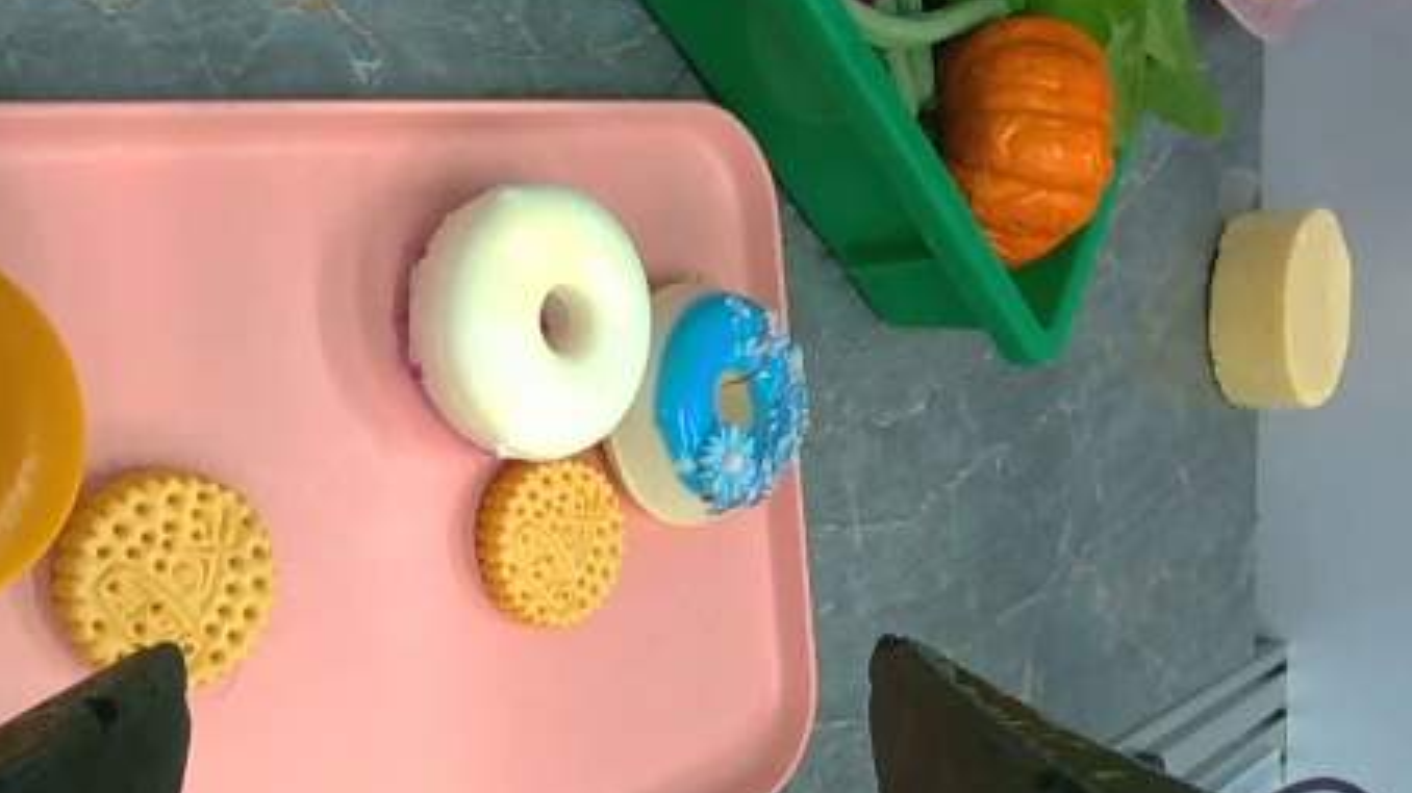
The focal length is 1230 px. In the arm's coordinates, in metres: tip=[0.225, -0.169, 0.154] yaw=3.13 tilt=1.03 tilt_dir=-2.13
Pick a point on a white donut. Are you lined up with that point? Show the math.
White donut: pixel (532, 320)
Where the gripper would land, going straight down: (101, 589)
Error right in the image ≈ 0.097 m
Error up in the image ≈ 0.059 m
Image right, in the arm's axes = (cos(yaw), sin(yaw)) = (cos(3.13), sin(3.13)) = (-1.000, 0.012)
Image up, in the arm's axes = (-sin(yaw), cos(yaw)) = (-0.012, -1.000)
Move = error right × image right + error up × image up = 0.097 × (-1.000, 0.012) + 0.059 × (-0.012, -1.000) = (-0.098, -0.058) m
Goal = tip + move = (0.225, -0.169) + (-0.098, -0.058) = (0.127, -0.227) m
Distance to move = √((-0.098)² + (-0.058)²) = 0.114 m
Lined up (within 0.02 m)? 0.114 ≥ 0.02, so no
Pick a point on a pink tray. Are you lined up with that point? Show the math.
Pink tray: pixel (429, 775)
Where the gripper would land, going straight down: (101, 589)
Error right in the image ≈ 0.092 m
Error up in the image ≈ -0.057 m
Image right, in the arm's axes = (cos(yaw), sin(yaw)) = (cos(3.13), sin(3.13)) = (-1.000, 0.012)
Image up, in the arm's axes = (-sin(yaw), cos(yaw)) = (-0.012, -1.000)
Move = error right × image right + error up × image up = 0.092 × (-1.000, 0.012) + (-0.057) × (-0.012, -1.000) = (-0.091, 0.058) m
Goal = tip + move = (0.225, -0.169) + (-0.091, 0.058) = (0.134, -0.111) m
Distance to move = √((-0.091)² + 0.058²) = 0.108 m
Lined up (within 0.02 m)? 0.108 ≥ 0.02, so no
